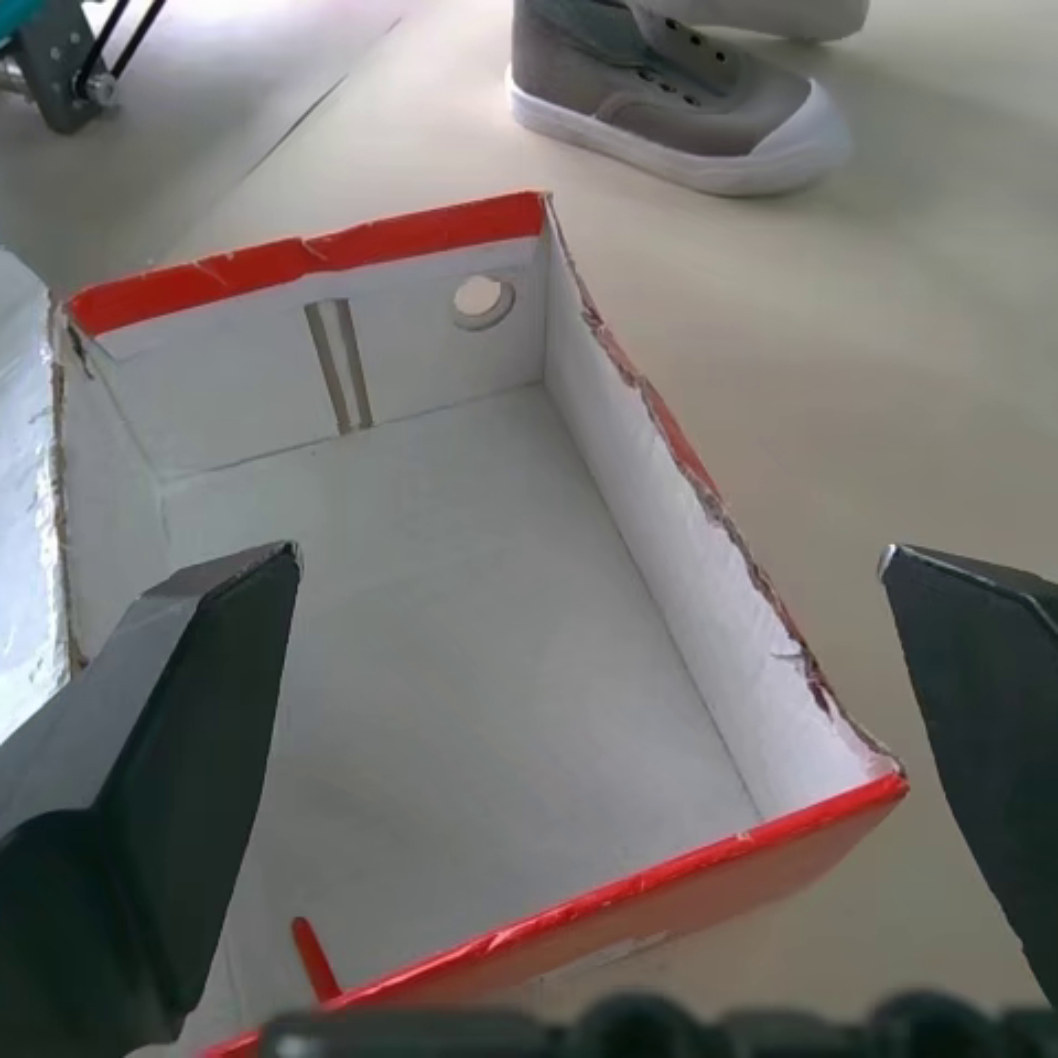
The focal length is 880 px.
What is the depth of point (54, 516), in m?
0.18
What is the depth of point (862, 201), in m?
0.38
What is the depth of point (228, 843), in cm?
8.1
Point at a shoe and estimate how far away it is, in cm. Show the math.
Position in the image: (613, 78)
Edge pixels: (514, 42), (841, 162)
Span in the image = √((841 − 514)² + (162 − 42)²) = 348 px
Real span ≈ 15.6 cm
Distance from the camera = focal length × real span / span in the image = 880 × 15.6 / 348 = 39.4 cm
